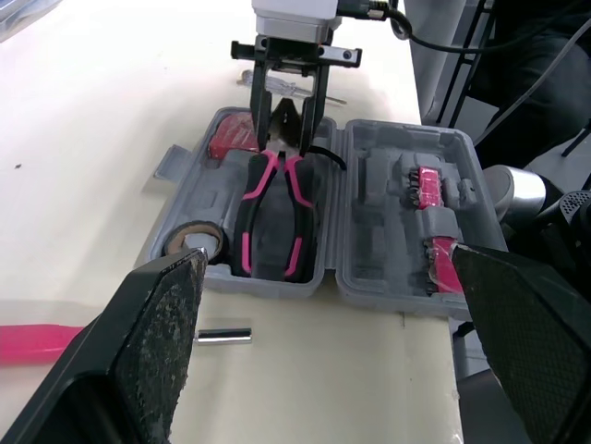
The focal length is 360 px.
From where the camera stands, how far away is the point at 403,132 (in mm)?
345

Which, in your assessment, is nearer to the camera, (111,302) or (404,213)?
(111,302)

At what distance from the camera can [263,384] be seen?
0.204 m

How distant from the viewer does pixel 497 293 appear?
3.18 inches

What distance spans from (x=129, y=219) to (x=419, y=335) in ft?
0.741

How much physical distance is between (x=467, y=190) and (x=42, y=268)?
31.8 cm

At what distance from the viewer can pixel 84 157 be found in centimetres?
33.5

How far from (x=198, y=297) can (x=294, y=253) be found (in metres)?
0.147

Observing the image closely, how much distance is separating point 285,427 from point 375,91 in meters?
0.368

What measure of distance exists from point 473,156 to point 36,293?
1.144 ft

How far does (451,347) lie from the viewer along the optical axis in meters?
0.221

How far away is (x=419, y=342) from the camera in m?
0.222

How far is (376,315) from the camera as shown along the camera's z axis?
23.3cm

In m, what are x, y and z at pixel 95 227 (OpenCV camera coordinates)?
(-0.156, 0.003, 0.278)

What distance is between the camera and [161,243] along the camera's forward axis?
0.250m

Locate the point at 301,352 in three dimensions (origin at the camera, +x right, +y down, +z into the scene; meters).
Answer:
(0.002, 0.076, 0.216)

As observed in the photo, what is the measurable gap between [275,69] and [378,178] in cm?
11.6

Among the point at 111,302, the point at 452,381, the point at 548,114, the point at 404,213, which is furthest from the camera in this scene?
the point at 548,114

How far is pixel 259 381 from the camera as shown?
0.671 ft

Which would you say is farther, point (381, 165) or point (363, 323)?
point (381, 165)

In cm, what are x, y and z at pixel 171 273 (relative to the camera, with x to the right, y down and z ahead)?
(-2.7, 1.1, 7.8)

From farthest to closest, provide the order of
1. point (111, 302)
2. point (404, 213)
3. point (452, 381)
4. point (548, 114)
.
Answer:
1. point (548, 114)
2. point (404, 213)
3. point (452, 381)
4. point (111, 302)
